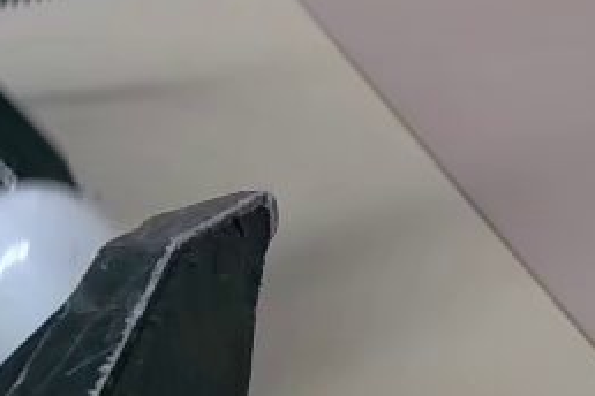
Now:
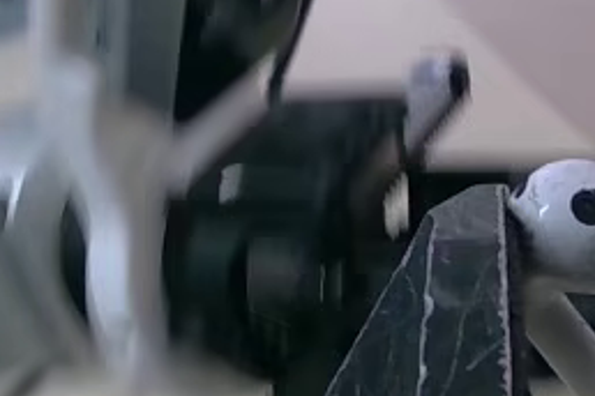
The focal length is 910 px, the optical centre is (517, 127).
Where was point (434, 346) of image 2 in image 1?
on the gripper
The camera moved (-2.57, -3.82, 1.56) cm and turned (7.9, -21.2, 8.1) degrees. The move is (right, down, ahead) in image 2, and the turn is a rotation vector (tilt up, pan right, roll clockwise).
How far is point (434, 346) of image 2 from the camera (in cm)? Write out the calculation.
In image 1: it moves with the camera, so can't triangulate
Depth ≈ 6.8 cm
